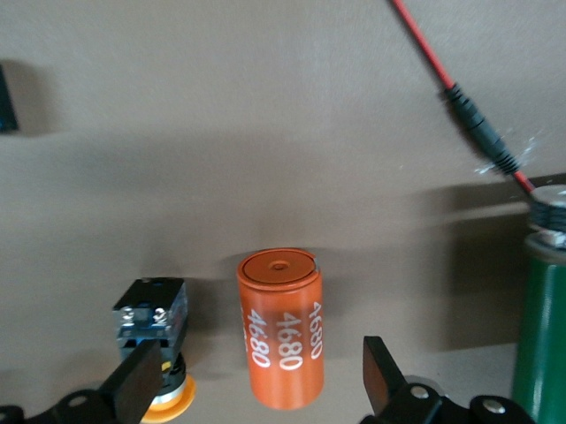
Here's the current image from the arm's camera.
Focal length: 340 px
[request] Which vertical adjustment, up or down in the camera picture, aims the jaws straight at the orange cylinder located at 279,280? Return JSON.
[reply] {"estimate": "up"}
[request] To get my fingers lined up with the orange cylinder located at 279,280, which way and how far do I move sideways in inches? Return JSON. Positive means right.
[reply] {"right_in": 0.3}
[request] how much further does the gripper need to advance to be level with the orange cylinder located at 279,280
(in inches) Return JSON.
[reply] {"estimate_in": 0.5}
